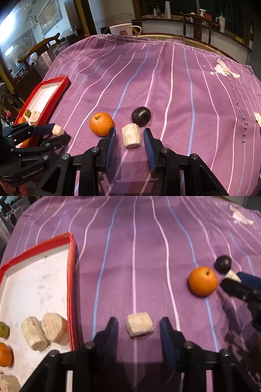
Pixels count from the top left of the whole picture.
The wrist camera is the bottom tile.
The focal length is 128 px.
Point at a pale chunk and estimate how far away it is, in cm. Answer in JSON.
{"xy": [139, 324], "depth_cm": 10.7}
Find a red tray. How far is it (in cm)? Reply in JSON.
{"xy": [73, 281], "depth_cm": 13.2}
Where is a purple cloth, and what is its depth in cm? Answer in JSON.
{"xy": [140, 241], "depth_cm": 18.1}
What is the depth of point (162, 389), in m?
0.09
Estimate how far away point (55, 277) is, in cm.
15.6
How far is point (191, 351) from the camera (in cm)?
6.8
